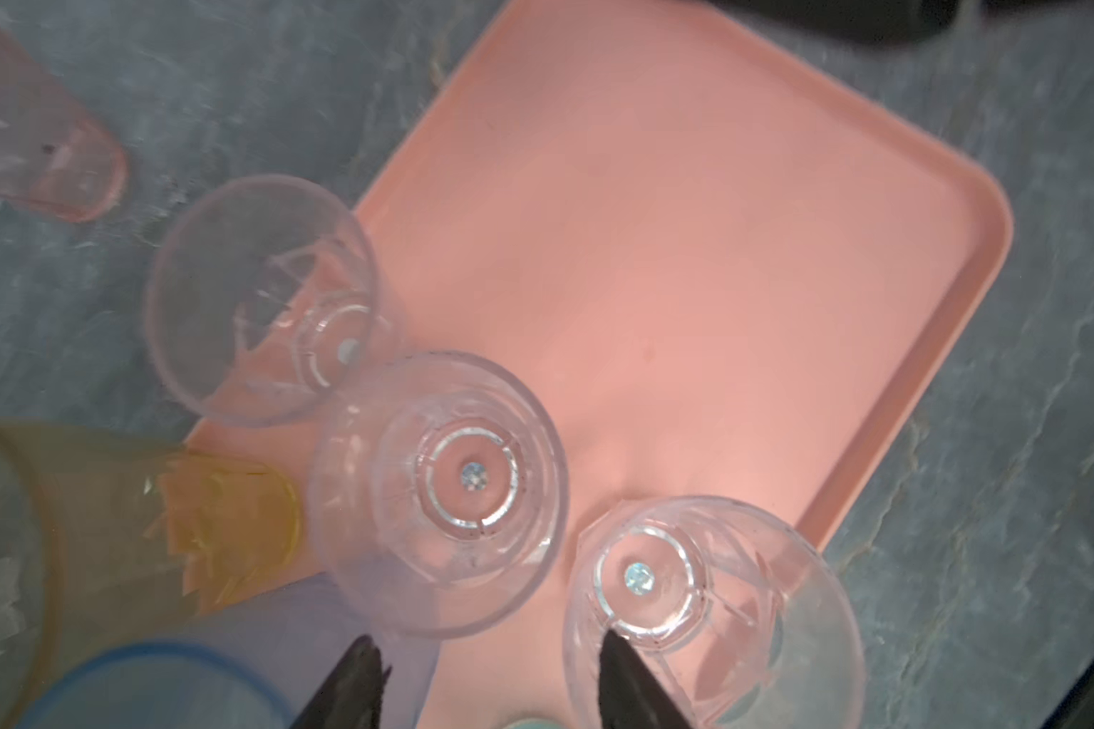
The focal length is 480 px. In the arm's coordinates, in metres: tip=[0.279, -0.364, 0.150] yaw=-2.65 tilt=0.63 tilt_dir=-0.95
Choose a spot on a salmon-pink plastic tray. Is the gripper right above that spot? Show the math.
Salmon-pink plastic tray: pixel (651, 217)
Going straight down, the gripper lands at: (515, 545)
Gap right in the image: about 0.074 m
Gap up in the image: about 0.155 m
Image right, in the arm's axes = (cos(yaw), sin(yaw)) = (cos(-2.65), sin(-2.65)) = (-0.882, -0.472)
Image up, in the arm's axes = (-sin(yaw), cos(yaw)) = (0.472, -0.882)
Move = gap right * image right + gap up * image up = 0.074 * (-0.882, -0.472) + 0.155 * (0.472, -0.882) = (0.008, -0.172) m
Target = tip + move = (0.279, -0.364) + (0.008, -0.172) = (0.287, -0.536) m
Length of the move = sqrt(0.008^2 + (-0.172)^2) = 0.172 m
Lined up (within 0.02 m)? 0.172 >= 0.02, so no
